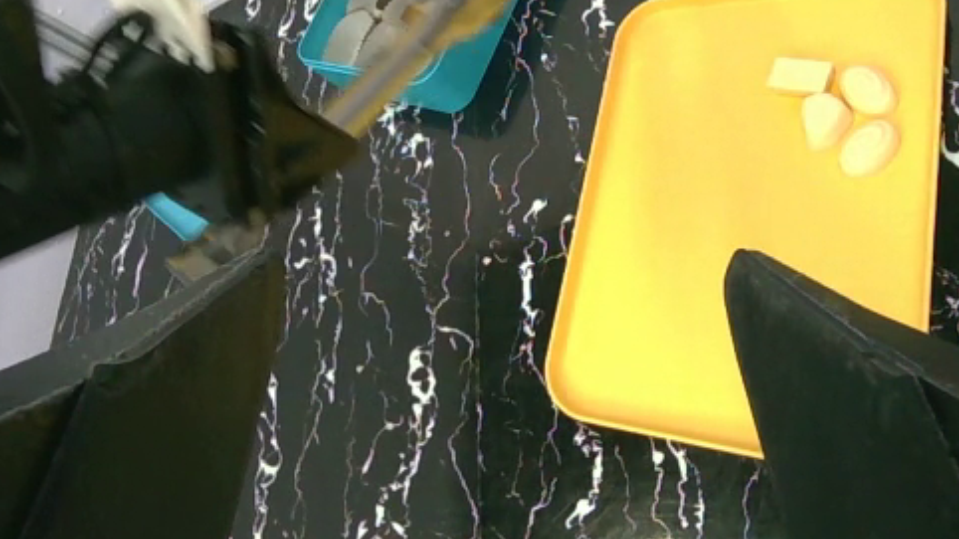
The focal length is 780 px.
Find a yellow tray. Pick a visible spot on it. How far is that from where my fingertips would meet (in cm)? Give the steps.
Where the fingertips would meet: pixel (502, 271), depth ≈ 14.9 cm
Yellow tray: pixel (703, 241), depth ≈ 49.2 cm
Ahead = object depth − fingertip depth = 49.2 − 14.9 = 34.3 cm
Right of the fingertips ≈ 12.3 cm
Down from the fingertips ≈ 2.6 cm
Total distance = √(ahead² + right² + down²) = √(34.3² + 12.3² + 2.6²) = 36.5 cm
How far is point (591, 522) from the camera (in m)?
0.464
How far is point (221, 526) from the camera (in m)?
0.119
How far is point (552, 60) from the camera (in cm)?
63.0
